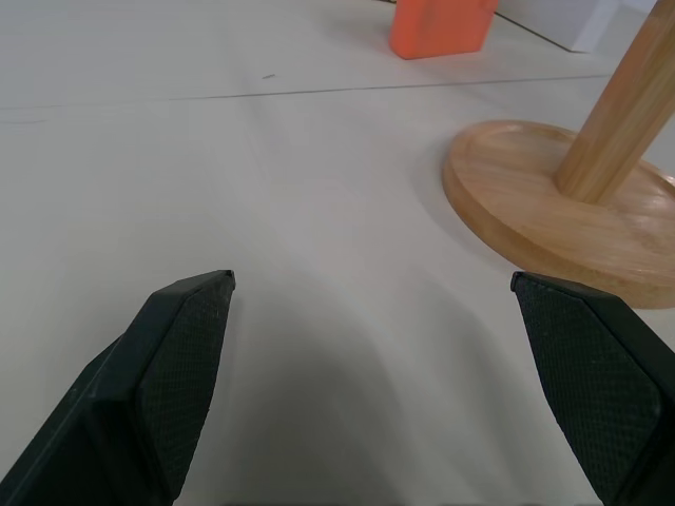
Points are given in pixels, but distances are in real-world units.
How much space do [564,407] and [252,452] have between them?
6.7 cm

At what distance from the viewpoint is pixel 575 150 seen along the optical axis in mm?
182

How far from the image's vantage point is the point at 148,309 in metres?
0.073

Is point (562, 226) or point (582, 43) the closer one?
point (562, 226)

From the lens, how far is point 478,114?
0.263 meters

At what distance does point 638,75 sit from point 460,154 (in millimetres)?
74

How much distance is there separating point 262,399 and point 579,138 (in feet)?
0.556

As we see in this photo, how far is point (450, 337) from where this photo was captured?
0.130 meters

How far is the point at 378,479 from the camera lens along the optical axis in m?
0.099

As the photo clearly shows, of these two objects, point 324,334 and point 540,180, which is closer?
point 324,334

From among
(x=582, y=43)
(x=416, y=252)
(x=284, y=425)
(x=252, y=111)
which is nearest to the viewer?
(x=284, y=425)

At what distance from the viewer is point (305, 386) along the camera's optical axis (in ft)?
0.366

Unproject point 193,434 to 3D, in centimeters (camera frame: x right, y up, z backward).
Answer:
(-2.6, -3.2, -7.4)

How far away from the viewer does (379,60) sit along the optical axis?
306 millimetres

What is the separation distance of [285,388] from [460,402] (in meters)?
0.048

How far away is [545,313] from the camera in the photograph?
8.7cm

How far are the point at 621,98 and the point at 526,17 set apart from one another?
357 mm

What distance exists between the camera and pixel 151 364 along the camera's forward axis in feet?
0.202

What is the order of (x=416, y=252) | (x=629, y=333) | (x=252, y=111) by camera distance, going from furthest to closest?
(x=252, y=111), (x=416, y=252), (x=629, y=333)

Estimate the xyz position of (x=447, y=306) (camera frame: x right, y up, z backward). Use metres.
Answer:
(0.037, -0.017, -0.141)

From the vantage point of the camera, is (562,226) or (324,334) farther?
(562,226)

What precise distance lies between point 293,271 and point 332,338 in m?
0.029

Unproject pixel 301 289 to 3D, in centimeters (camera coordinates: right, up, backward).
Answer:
(-1.2, -1.1, -13.6)
